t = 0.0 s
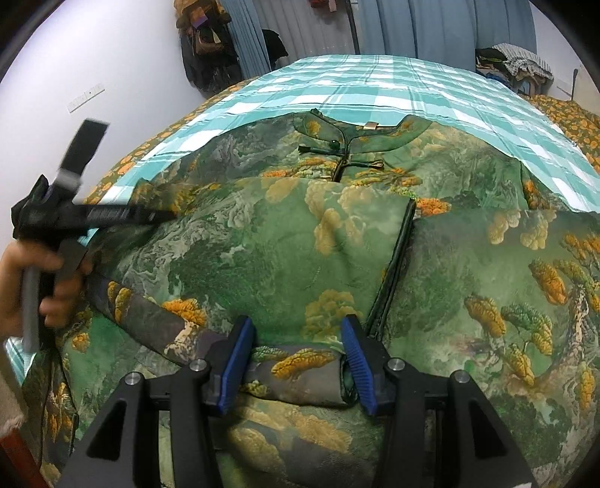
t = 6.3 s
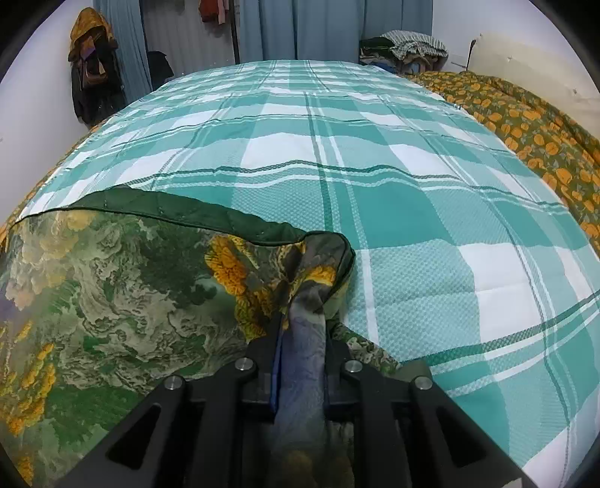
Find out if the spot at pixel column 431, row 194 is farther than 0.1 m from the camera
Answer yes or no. Yes.
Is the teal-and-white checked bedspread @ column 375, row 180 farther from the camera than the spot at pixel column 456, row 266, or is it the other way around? The teal-and-white checked bedspread @ column 375, row 180.
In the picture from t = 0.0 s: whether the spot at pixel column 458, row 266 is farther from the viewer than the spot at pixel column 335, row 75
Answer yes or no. No.
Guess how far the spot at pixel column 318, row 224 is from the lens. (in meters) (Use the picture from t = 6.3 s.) 0.155 m.
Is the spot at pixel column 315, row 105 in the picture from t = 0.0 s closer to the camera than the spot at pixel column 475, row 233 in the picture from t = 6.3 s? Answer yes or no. No.
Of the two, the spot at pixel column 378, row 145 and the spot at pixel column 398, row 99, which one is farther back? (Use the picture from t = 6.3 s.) The spot at pixel column 398, row 99.
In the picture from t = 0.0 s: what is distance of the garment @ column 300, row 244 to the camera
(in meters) 0.115 m.
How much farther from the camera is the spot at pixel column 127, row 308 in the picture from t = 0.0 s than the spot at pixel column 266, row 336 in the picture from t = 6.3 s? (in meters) 0.034 m.
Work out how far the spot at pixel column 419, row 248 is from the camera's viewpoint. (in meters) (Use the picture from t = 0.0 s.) 0.106 m.
